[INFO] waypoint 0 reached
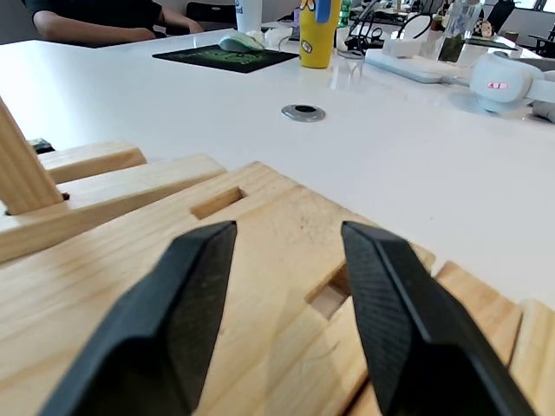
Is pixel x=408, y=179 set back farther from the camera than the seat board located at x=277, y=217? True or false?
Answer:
true
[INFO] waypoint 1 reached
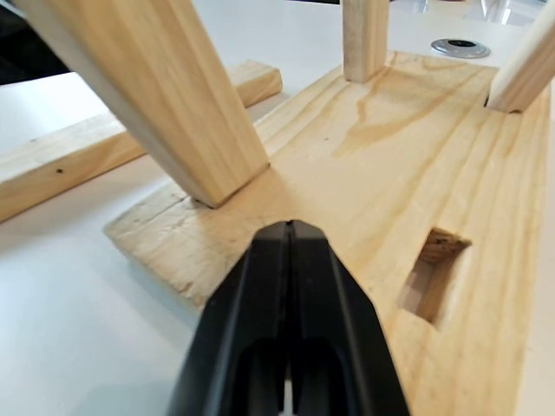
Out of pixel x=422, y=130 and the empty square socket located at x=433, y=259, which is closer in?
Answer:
The empty square socket located at x=433, y=259 is closer to the camera.
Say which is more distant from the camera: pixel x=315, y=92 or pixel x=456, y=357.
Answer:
Pixel x=315, y=92, it's more distant.
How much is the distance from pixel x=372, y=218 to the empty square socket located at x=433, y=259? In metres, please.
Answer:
I'd say 0.032 m.
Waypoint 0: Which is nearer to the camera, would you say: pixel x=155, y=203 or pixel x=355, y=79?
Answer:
pixel x=155, y=203
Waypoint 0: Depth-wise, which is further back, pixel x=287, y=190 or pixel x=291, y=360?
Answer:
Pixel x=287, y=190, by depth.
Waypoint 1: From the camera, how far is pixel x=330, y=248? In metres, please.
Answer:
I'd say 0.076 m.
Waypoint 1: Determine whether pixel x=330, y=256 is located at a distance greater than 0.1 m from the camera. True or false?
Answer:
false
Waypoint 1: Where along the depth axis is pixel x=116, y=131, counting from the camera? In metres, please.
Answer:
The camera is 0.175 m from pixel x=116, y=131.
